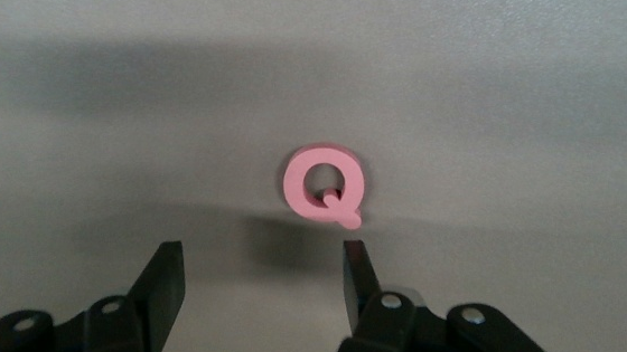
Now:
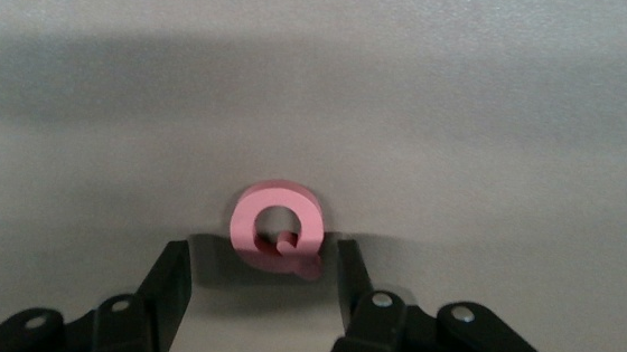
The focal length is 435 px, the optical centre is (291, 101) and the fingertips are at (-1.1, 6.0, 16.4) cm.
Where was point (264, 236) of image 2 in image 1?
[311, 191]
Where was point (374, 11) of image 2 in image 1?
out of view
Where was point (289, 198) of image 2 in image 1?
[337, 158]
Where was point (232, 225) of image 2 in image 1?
[285, 179]
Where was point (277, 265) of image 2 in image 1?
[323, 214]
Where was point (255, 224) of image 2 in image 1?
[305, 179]
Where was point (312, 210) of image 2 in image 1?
[357, 172]
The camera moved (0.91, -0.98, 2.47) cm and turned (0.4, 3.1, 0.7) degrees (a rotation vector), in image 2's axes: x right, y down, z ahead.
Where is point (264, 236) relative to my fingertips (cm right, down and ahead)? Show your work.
In image 1: (311, 191)
Lens distortion: small
Without the rotation = (311, 191) rotated by (-0.4, -3.1, -0.7) degrees = (289, 194)
Parallax in y = 194 - 236 = -42 px
Pixels from centre = 194 - 101 = 93 px
Depth = (focal length × move down - pixels from centre × move ahead) / parallax = (435 × (-0.98) - 93 × 2.47) / (-42) = (-426.3 - 229.71) / (-42) = -656.01 / (-42) = 15.6 cm
Right of the camera = (x - centre x) × depth / focal length = (264 - 291) × 15.6 / 435 = -1.0 cm
Down from the camera = (y - centre y) × depth / focal length = (236 - 101) × 15.6 / 435 = 4.8 cm
From the fingertips = (right, down, depth) - fingertips = (-1.0, 4.8, 15.6) - (-1.1, 6.0, 16.4) = (0.1, -1.2, -0.8) cm
Is that point where the fingertips would close? maybe
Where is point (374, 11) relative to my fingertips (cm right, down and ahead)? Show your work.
In image 1: out of view, so can't triangulate
Depth ≈ 14.4 cm
Right of the camera = (x - centre x) × depth / focal length = (374 - 291) × 14.4 / 435 = 2.7 cm
Down from the camera = (y - centre y) × depth / focal length = (11 - 101) × 14.4 / 435 = -3.0 cm
From the fingertips = (right, down, depth) - fingertips = (2.7, -3.0, 14.4) - (-1.1, 6.0, 16.4) = (3.8, -9.0, -2.0) cm
Is that point where the fingertips would close? no
